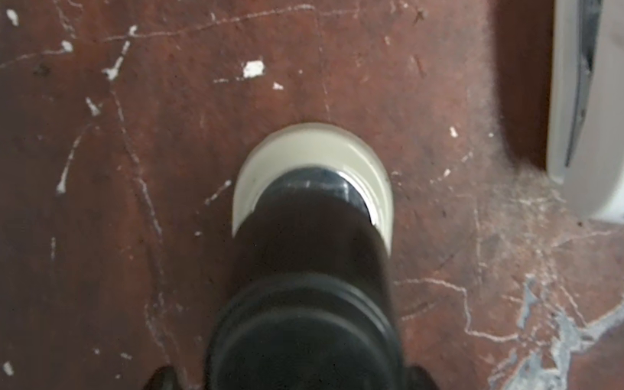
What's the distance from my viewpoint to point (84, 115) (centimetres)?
Close to 12 cm.
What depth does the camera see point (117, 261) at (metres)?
About 0.13 m from the camera.
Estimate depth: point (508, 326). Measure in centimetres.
Its depth is about 13 cm.
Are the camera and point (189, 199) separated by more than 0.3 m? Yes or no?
No
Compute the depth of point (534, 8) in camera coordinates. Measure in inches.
Maybe 4 in.
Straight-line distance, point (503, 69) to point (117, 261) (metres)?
Best guess: 0.10 m.
